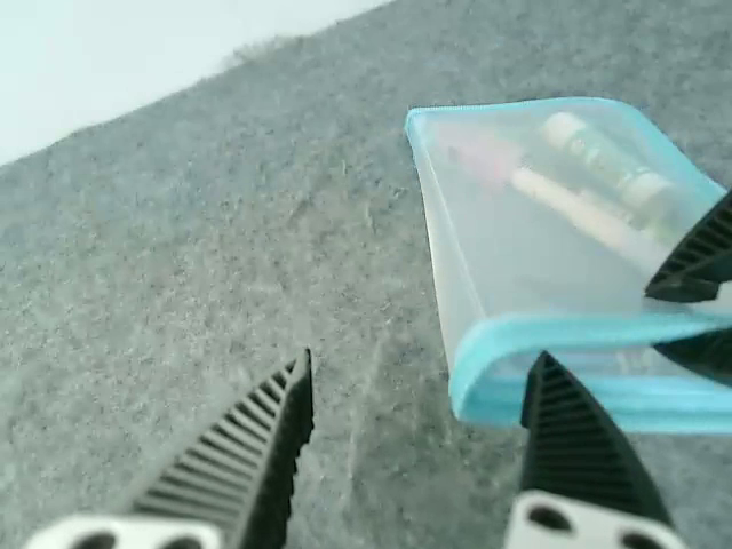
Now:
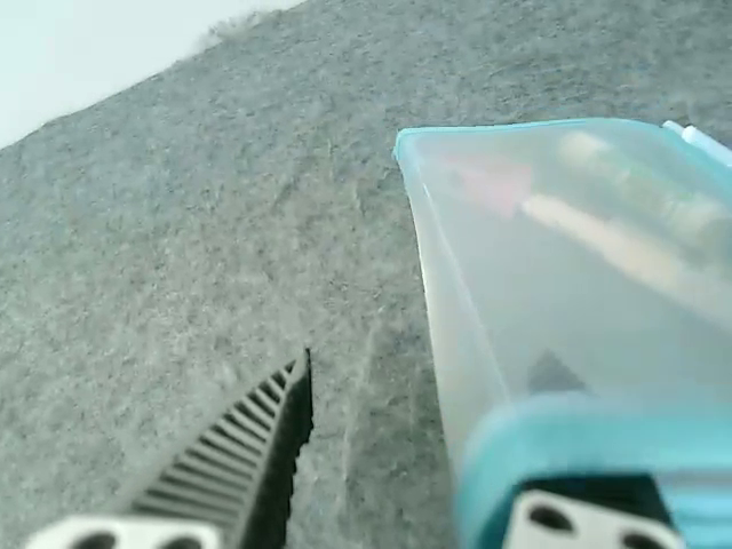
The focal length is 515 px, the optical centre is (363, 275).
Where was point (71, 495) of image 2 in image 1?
[88, 486]
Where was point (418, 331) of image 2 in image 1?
[422, 343]
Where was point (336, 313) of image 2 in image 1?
[346, 324]
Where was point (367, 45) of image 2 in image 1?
[383, 73]
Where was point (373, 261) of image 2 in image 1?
[382, 276]
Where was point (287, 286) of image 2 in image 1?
[300, 296]
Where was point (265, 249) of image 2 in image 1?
[281, 261]
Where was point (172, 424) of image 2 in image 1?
[186, 422]
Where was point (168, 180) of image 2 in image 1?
[189, 191]
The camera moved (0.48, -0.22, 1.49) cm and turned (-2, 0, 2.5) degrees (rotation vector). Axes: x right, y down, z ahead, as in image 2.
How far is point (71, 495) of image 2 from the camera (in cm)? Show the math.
Same point in image 1: (88, 486)
Lens distortion: small
Corrected for the turn = (88, 486) rotated by (2, 0, -2.5) degrees = (101, 477)
Disparity in x = 101 − 71 = 30 px
Pixels from centre = 101 − 363 = -262 px
Depth = (focal length × move right − pixels from centre × move ahead) / disparity = (515 × 0.48 − (-262) × 1.49) / 30 = (247.2 − (-390.38)) / 30 = 637.58 / 30 = 21.3 cm
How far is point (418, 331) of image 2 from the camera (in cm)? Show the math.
Same point in image 1: (422, 343)
Lens distortion: small
Corrected for the turn = (422, 343) rotated by (2, 0, -2.5) degrees = (424, 322)
Disparity in y = 322 − 331 = -9 px, too small to triangulate
Depth by eye ≈ 21.4 cm
